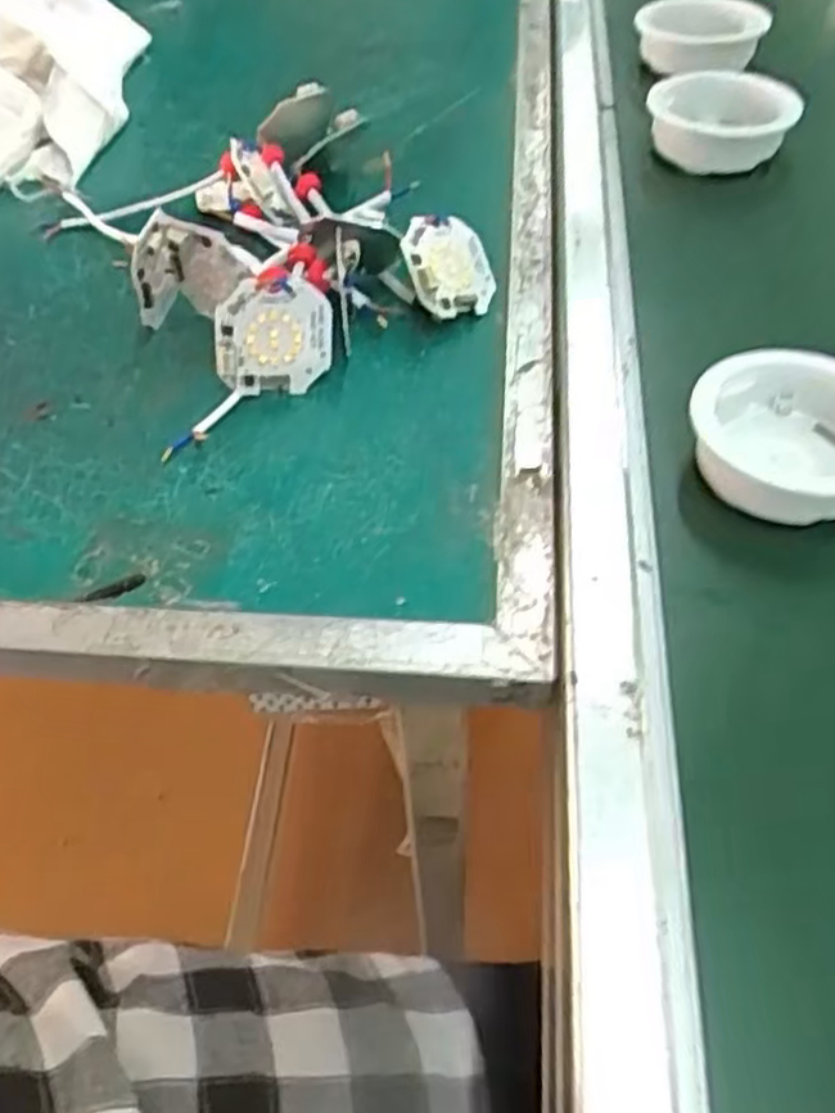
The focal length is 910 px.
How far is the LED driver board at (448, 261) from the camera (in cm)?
41.9
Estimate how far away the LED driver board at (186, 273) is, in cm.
41.4
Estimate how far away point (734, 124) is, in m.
0.476
